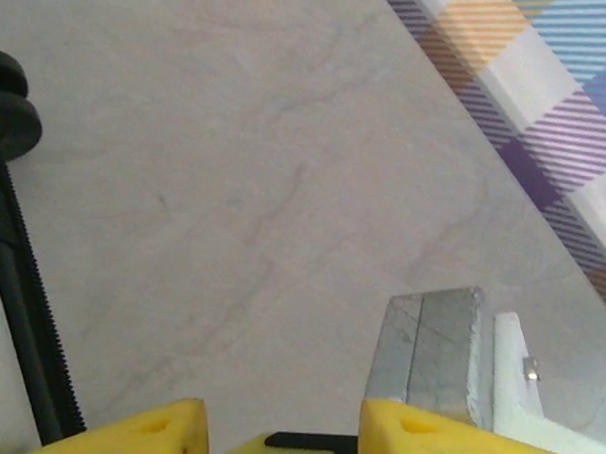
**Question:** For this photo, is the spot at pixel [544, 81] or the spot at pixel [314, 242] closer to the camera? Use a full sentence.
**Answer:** Comparing the spot at pixel [544, 81] and the spot at pixel [314, 242], the smaller distance from the camera belongs to the spot at pixel [314, 242].

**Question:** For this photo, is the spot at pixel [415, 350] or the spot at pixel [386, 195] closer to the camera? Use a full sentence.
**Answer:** Comparing the spot at pixel [415, 350] and the spot at pixel [386, 195], the smaller distance from the camera belongs to the spot at pixel [415, 350].

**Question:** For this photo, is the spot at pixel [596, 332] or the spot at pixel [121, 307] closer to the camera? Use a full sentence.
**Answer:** Comparing the spot at pixel [596, 332] and the spot at pixel [121, 307], the smaller distance from the camera belongs to the spot at pixel [121, 307].

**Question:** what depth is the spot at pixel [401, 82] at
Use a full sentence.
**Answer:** The spot at pixel [401, 82] appears at a camera distance of 54.1 cm.

